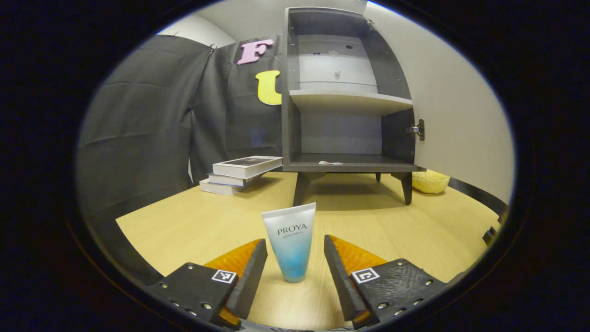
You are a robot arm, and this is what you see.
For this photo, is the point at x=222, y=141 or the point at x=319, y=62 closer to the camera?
The point at x=319, y=62
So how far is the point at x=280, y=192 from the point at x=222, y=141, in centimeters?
74.1 cm
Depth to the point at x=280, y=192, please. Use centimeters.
61.5 cm
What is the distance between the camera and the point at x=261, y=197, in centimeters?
55.7 cm
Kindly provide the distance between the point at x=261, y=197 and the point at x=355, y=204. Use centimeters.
34.9 cm
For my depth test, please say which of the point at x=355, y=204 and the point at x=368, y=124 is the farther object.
The point at x=368, y=124
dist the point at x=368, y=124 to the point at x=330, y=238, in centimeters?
64.2 cm
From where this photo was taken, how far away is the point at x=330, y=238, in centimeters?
13.8 cm
